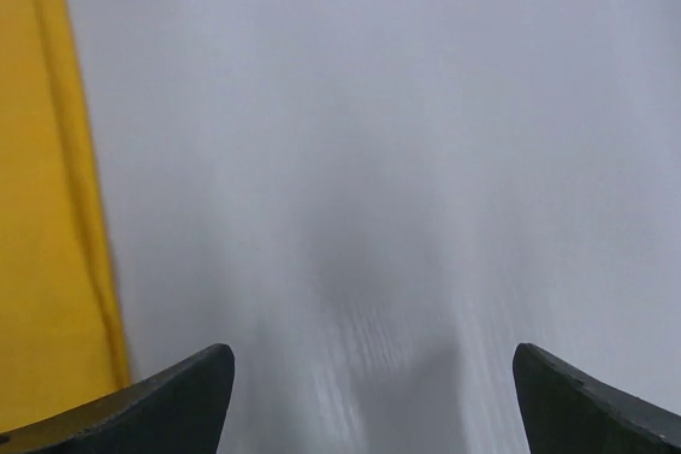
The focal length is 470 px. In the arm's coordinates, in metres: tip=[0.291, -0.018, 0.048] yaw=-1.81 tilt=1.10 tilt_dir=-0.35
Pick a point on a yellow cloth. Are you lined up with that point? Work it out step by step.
Yellow cloth: at (63, 349)
Spot straight below the gripper: (359, 363)
Gap right in the picture ≈ -0.097 m
Gap up in the picture ≈ 0.002 m
Picture right, in the arm's axes = (cos(yaw), sin(yaw)) = (cos(-1.81), sin(-1.81)) = (-0.237, -0.972)
Picture up, in the arm's axes = (-sin(yaw), cos(yaw)) = (0.972, -0.237)
Move = gap right × picture right + gap up × picture up = -0.097 × (-0.237, -0.972) + 0.002 × (0.972, -0.237) = (0.025, 0.094) m
Target = tip + move = (0.291, -0.018) + (0.025, 0.094) = (0.316, 0.076) m
Length of the move = √(0.025² + 0.094²) = 0.097 m
Lined up (within 0.02 m)? 0.097 ≥ 0.02, so no
